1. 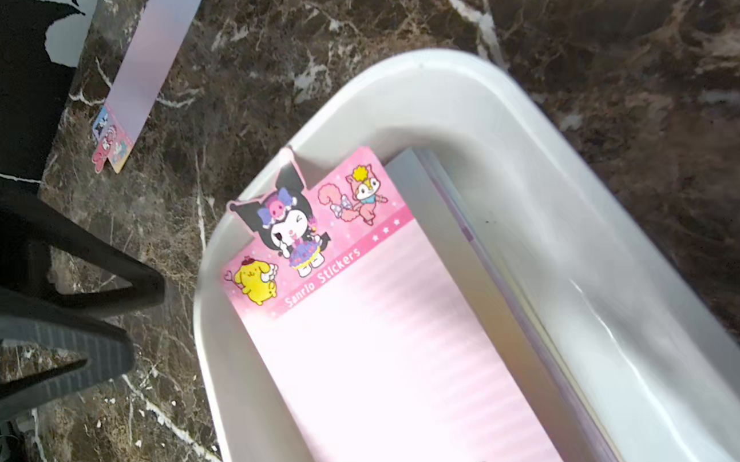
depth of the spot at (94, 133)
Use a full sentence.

The distance from the camera to the spot at (94, 133) is 40.8 cm.

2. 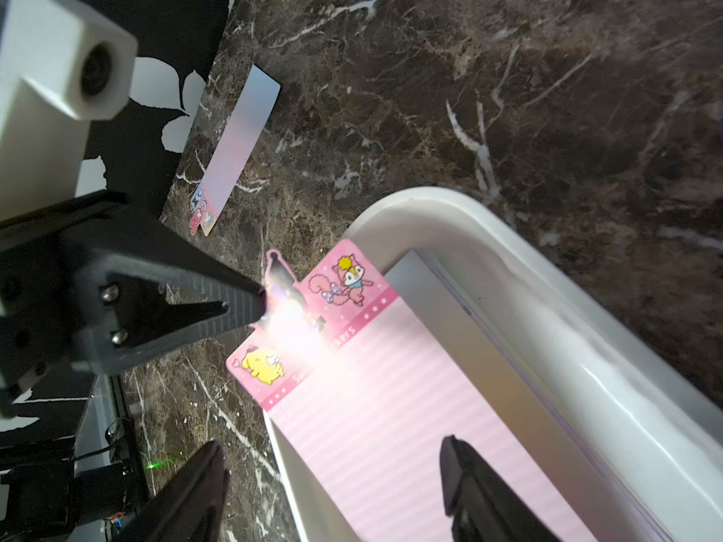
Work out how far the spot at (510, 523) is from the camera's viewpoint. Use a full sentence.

The scene depth at the spot at (510, 523) is 6.4 cm.

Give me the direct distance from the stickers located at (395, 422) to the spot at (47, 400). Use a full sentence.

A straight line from the stickers located at (395, 422) to the spot at (47, 400) would be 82.6 cm long.

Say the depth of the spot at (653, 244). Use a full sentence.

Judging by eye, the spot at (653, 244) is 15.1 cm from the camera.

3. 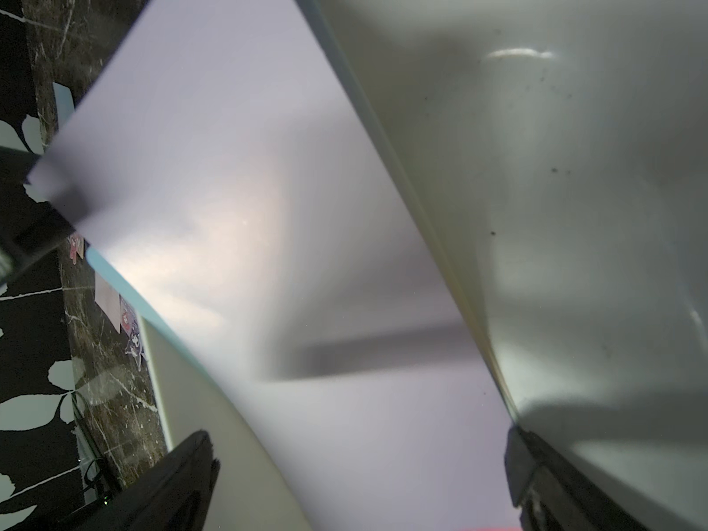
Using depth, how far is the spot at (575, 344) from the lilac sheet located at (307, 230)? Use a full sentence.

A string stretched from the spot at (575, 344) to the lilac sheet located at (307, 230) would measure 8.5 cm.

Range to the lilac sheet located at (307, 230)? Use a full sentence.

The camera is separated from the lilac sheet located at (307, 230) by 8.8 cm.

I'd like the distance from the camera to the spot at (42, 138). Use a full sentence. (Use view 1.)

Measured from the camera, the spot at (42, 138) is 50.8 cm away.

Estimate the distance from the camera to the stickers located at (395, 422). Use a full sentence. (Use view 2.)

The stickers located at (395, 422) have a depth from the camera of 14.6 cm.

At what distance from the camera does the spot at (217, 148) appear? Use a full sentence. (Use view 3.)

The camera is separated from the spot at (217, 148) by 8.5 cm.

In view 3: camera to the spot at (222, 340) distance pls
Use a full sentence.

Measured from the camera, the spot at (222, 340) is 11.6 cm away.

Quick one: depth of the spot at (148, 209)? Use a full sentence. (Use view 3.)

From where the picture was taken, the spot at (148, 209) is about 9.9 cm away.

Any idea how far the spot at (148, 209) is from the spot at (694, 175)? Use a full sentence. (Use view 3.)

The vector from the spot at (148, 209) to the spot at (694, 175) has a length of 14.8 cm.

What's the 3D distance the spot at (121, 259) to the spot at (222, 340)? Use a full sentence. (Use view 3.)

Taking depth into account, the spot at (121, 259) and the spot at (222, 340) are 4.5 cm apart.

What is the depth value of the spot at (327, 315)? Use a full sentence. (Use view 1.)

The depth of the spot at (327, 315) is 16.4 cm.

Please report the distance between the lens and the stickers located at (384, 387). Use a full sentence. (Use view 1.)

The depth of the stickers located at (384, 387) is 15.7 cm.

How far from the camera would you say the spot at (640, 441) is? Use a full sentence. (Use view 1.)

The distance between the camera and the spot at (640, 441) comes out to 14.4 cm.

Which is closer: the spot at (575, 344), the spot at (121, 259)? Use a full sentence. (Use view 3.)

Measured from the camera, the closer of the spot at (575, 344) and the spot at (121, 259) is the spot at (575, 344).

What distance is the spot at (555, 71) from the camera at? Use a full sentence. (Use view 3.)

The distance between the camera and the spot at (555, 71) comes out to 7.8 cm.

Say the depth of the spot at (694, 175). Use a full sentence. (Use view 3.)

Looking through the camera, the spot at (694, 175) is about 6.6 cm away.

